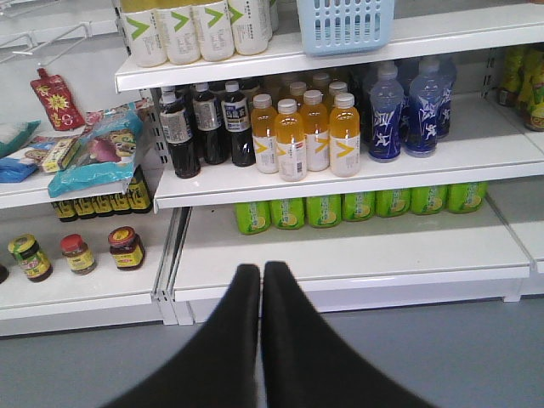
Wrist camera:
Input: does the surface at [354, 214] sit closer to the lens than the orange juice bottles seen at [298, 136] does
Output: no
